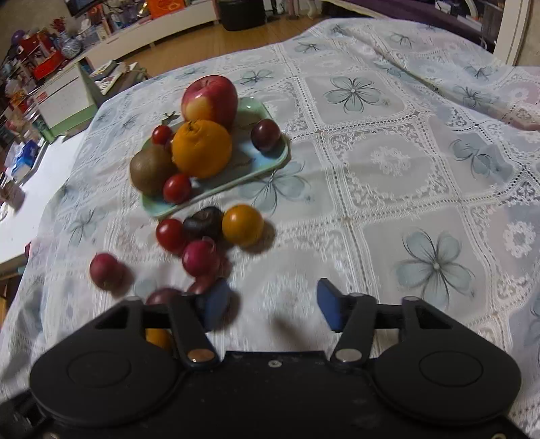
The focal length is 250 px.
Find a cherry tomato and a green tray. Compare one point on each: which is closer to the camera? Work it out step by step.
Cherry tomato: at (171, 236), depth ≈ 23.4 cm
Green tray: at (248, 162), depth ≈ 29.3 cm
Depths: 23.4 < 29.3
Closer to the camera: cherry tomato
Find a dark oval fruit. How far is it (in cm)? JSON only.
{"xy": [205, 223], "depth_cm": 22.8}
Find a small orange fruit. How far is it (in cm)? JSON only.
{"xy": [201, 147], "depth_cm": 24.2}
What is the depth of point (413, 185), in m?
0.231
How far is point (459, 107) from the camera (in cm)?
29.7
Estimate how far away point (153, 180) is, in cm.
26.2
